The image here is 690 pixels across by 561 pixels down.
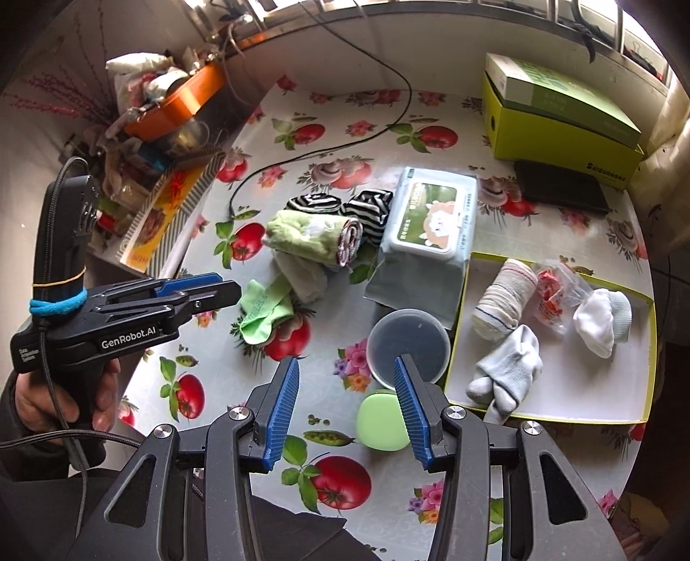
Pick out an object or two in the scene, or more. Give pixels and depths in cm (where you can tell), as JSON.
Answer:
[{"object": "yellow-rimmed white tray", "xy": [574, 397]}, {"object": "yellow-green box", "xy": [561, 121]}, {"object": "rolled striped sock", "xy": [500, 302], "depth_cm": 21.5}, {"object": "white sock", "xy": [604, 319]}, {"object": "grey-white sock", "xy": [505, 371], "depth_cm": 18.8}, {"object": "black case", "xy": [561, 190], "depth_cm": 26.6}]

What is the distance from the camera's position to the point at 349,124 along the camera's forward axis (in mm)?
436

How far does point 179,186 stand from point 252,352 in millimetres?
501

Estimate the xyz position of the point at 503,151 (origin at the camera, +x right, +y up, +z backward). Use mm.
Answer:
(240, 214, -306)

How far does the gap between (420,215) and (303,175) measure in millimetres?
248

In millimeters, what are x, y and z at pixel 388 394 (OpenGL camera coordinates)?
(36, -82, -203)

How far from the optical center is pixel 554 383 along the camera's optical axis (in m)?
0.203

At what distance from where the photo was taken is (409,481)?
0.217m

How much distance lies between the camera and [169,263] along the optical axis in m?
0.449

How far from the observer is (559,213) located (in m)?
0.265

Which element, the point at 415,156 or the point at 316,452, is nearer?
the point at 316,452

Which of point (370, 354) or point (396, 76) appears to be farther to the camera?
point (396, 76)

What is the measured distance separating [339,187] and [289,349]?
0.242 metres

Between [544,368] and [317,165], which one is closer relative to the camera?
[544,368]

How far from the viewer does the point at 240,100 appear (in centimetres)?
49.4

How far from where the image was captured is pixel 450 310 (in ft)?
0.785

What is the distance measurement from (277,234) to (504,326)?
0.852 feet

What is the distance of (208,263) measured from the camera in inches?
15.81
